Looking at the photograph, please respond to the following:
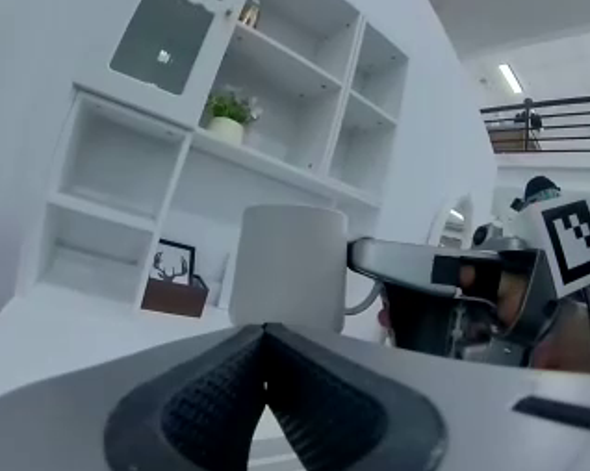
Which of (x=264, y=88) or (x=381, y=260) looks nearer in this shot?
(x=381, y=260)

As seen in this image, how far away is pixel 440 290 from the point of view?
18.5 centimetres

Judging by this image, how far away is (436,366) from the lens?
8.1 cm

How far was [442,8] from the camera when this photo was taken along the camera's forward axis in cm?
378.1

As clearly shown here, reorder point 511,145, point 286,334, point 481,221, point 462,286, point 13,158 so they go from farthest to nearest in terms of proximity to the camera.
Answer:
1. point 511,145
2. point 481,221
3. point 13,158
4. point 462,286
5. point 286,334

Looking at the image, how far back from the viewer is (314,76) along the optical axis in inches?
30.76

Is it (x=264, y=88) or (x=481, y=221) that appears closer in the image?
(x=264, y=88)

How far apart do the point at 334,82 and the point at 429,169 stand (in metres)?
0.96

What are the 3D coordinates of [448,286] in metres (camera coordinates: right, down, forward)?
(0.103, 0.037, 0.184)

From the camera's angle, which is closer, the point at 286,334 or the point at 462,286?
the point at 286,334

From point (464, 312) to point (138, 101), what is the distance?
0.66 meters

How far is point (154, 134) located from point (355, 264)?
2.273 ft

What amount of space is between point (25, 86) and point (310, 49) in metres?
1.01

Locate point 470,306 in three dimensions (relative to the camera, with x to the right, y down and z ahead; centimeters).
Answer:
(14.2, 6.1, 21.6)

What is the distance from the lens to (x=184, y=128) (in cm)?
58.7

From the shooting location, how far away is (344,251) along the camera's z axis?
0.21 m

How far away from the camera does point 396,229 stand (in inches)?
56.05

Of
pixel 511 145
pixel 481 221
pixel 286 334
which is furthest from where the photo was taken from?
pixel 511 145

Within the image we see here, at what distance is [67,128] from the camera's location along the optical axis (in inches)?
17.68

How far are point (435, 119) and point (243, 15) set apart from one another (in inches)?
49.29

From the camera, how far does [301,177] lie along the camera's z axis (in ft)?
2.74

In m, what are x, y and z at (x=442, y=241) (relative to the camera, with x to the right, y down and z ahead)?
(0.926, 0.062, 1.713)

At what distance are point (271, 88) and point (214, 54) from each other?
0.36m
